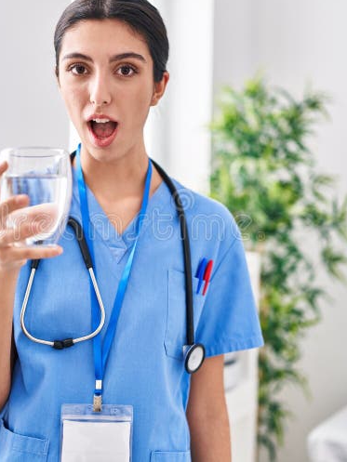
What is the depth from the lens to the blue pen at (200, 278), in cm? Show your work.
Opposite edges: (204, 257), (195, 293)
Physical size across the view ≈ 6.0 cm
Size in the image = √((204 − 195)² + (293 − 257)²) = 37 px
Focal length ≈ 650 px
Distance = focal length × physical size ÷ size in the image = 650 × 6.0 ÷ 37 = 105.4 cm
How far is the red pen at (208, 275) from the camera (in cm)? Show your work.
Opposite edges: (210, 259), (203, 295)
Physical size across the view ≈ 6.0 cm
Size in the image = √((210 − 203)² + (295 − 259)²) = 37 px
Distance = focal length × physical size ÷ size in the image = 650 × 6.0 ÷ 37 = 105.4 cm
